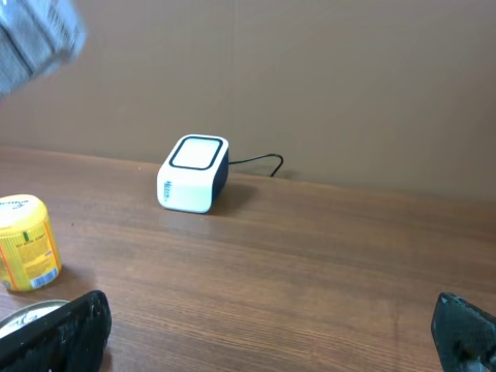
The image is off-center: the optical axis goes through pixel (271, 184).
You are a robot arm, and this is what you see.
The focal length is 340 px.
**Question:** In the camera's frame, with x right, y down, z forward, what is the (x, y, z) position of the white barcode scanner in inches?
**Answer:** [-4.6, -0.6, 19.9]

